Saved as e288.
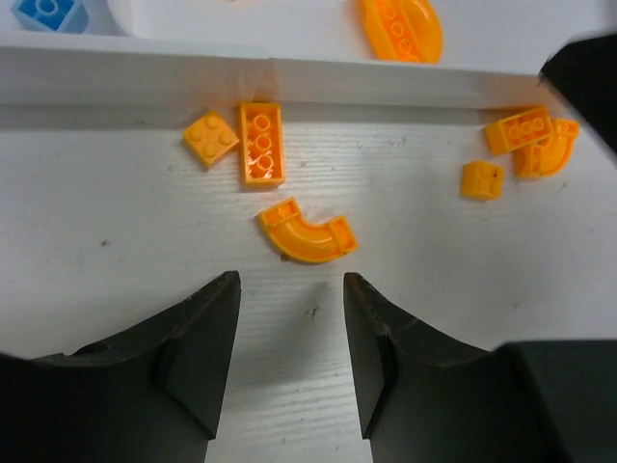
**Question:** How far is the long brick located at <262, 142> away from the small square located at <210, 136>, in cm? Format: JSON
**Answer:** {"result_cm": 2.1}

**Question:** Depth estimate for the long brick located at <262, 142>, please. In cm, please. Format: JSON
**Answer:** {"result_cm": 15.3}

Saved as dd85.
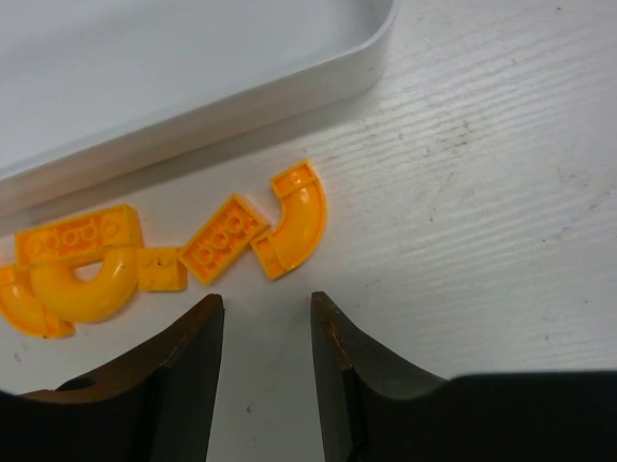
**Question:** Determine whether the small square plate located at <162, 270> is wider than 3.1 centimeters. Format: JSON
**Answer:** {"result": false}

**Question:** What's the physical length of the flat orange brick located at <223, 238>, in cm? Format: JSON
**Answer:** {"result_cm": 3.3}

